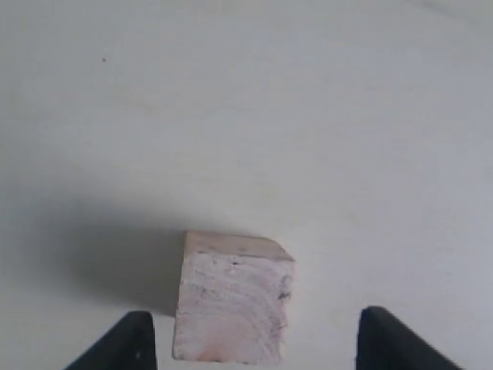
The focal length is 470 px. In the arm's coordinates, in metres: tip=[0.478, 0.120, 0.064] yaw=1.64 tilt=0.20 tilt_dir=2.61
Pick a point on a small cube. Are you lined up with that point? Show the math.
Small cube: pixel (236, 283)
Spot straight below the gripper: (239, 288)
Error right in the picture ≈ -0.001 m
Error up in the picture ≈ 0.002 m
Picture right, in the arm's axes = (cos(yaw), sin(yaw)) = (cos(1.64), sin(1.64)) = (-0.069, 0.998)
Picture up, in the arm's axes = (-sin(yaw), cos(yaw)) = (-0.998, -0.069)
Move = error right × picture right + error up × picture up = -0.001 × (-0.069, 0.998) + 0.002 × (-0.998, -0.069) = (-0.002, -0.001) m
Target = tip + move = (0.478, 0.120) + (-0.002, -0.001) = (0.476, 0.119) m
Length of the move = √((-0.002)² + (-0.001)²) = 0.002 m
Lined up (within 0.02 m)? 0.002 < 0.02, so yes
